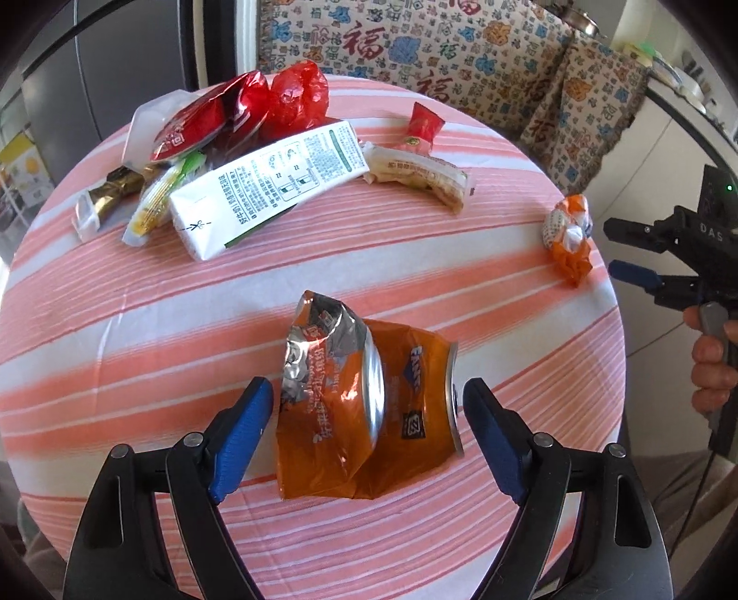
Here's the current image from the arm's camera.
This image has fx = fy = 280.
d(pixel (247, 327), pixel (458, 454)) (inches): 4.7
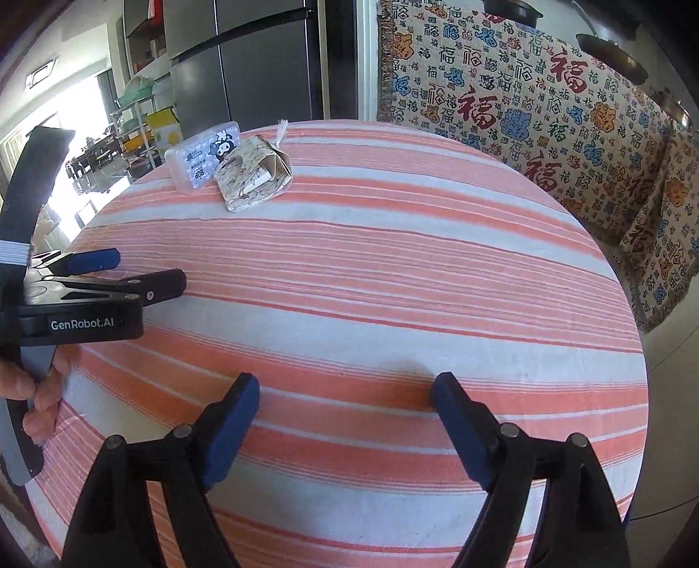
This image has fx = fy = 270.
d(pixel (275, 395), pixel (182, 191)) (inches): 9.9
